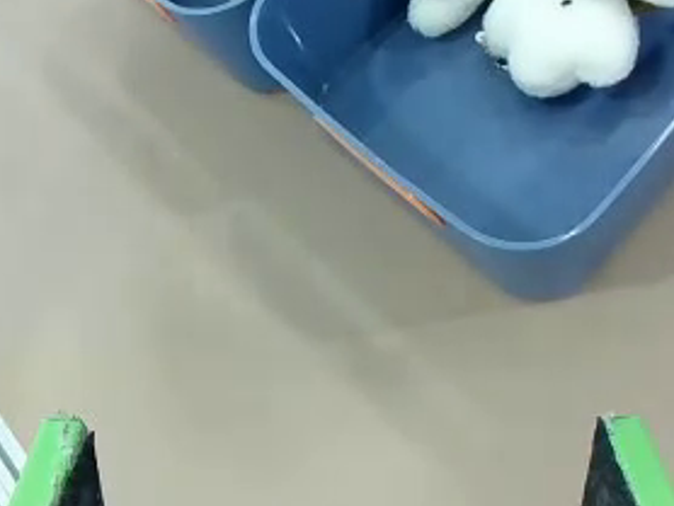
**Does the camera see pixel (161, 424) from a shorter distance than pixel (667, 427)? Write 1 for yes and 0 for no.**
0

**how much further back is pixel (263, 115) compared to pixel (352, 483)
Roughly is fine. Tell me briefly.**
Roughly 9 cm.

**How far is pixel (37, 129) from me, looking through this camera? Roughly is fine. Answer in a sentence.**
I'd estimate 55 cm.

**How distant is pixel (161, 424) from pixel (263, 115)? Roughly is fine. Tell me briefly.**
Roughly 19 cm.

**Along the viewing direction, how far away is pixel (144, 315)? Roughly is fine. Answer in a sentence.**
Its depth is about 48 cm.

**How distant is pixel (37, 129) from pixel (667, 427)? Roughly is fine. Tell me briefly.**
Just about 42 cm.

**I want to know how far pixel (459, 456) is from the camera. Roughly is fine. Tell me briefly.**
41 cm or so.

